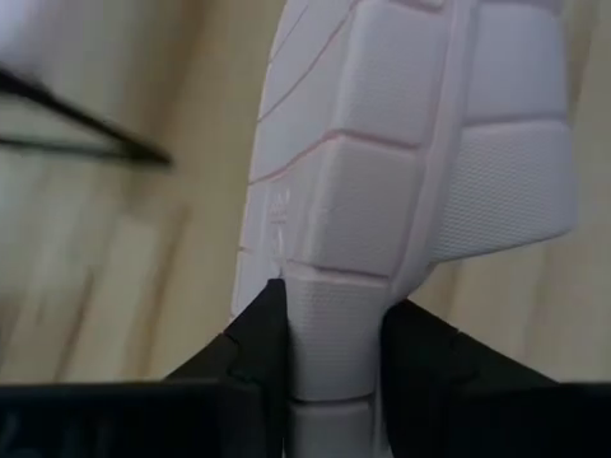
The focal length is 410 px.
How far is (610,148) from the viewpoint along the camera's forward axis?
28.3cm

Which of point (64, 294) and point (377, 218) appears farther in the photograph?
point (64, 294)

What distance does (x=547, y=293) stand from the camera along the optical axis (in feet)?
0.90

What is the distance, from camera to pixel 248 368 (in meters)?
0.06

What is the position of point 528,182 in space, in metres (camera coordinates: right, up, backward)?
(0.048, 0.010, -0.090)

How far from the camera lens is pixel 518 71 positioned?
9.0 cm

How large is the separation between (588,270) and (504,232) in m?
0.23

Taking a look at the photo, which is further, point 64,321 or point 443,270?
point 64,321

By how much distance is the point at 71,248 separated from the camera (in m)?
0.35

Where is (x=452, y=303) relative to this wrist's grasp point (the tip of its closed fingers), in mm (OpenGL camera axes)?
(94, -31, -175)

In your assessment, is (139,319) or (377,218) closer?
(377,218)

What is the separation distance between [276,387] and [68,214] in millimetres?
353

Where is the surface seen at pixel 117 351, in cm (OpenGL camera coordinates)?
(-15.3, -10.0, -32.6)

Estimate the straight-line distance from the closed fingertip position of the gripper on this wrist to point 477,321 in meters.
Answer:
0.21

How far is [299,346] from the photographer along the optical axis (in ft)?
0.27

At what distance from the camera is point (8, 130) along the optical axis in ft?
1.26

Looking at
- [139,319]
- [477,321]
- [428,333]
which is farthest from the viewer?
[139,319]

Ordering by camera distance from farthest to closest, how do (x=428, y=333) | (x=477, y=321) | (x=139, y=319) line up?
1. (x=139, y=319)
2. (x=477, y=321)
3. (x=428, y=333)

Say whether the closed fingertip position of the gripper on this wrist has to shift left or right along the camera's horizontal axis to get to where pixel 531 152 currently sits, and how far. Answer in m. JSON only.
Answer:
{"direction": "right", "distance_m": 0.043}

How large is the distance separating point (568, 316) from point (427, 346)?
9.92 inches

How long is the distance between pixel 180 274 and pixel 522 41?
28.8cm

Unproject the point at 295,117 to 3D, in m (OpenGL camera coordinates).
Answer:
(-0.003, 0.029, -0.109)

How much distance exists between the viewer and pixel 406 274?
0.09 metres

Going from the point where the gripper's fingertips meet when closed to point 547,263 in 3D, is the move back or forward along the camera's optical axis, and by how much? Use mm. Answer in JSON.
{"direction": "forward", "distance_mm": 168}

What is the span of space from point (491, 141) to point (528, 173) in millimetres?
11

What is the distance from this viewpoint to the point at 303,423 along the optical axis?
0.08 metres

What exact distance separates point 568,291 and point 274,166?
0.24 m
